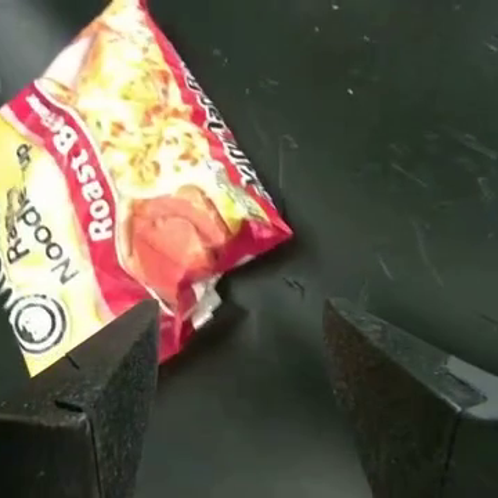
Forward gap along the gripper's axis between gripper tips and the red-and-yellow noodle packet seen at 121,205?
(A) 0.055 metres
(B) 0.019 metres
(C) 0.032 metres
A
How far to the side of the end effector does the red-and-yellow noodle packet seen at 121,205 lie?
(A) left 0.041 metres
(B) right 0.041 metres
A
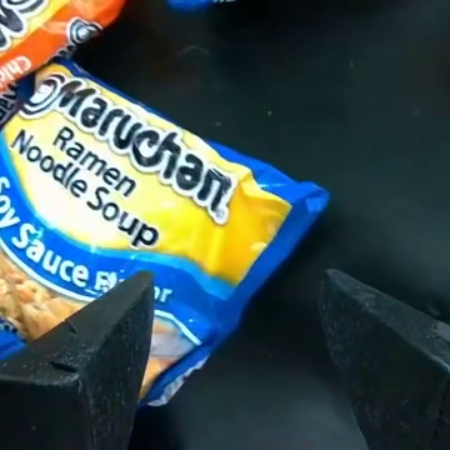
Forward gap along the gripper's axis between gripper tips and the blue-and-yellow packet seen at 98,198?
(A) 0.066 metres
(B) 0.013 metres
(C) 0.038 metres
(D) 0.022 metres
C
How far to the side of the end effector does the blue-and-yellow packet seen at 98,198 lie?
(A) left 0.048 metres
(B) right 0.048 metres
A
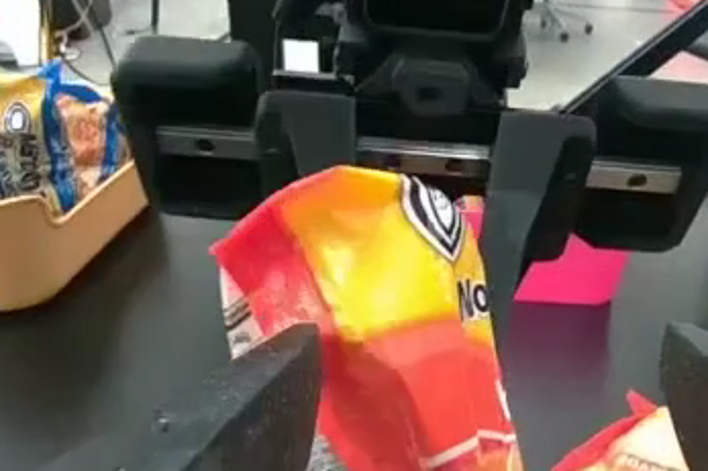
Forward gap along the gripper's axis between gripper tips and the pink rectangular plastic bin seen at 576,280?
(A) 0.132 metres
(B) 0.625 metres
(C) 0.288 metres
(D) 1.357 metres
C
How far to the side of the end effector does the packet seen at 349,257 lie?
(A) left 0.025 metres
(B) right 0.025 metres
A
